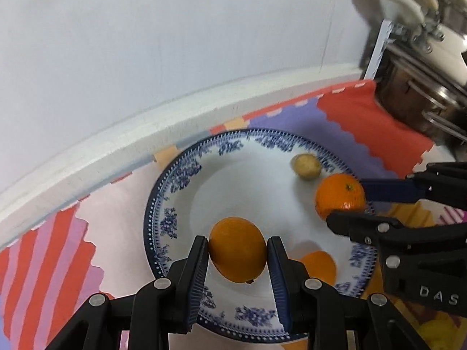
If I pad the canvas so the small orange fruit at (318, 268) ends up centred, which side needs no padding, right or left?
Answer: left
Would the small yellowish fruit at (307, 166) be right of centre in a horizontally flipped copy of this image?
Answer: no
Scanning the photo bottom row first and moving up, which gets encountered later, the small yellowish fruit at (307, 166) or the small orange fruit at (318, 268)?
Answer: the small yellowish fruit
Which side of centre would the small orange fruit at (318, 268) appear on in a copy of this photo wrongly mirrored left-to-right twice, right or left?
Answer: right
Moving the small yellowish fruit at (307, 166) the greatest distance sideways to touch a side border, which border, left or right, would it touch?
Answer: left
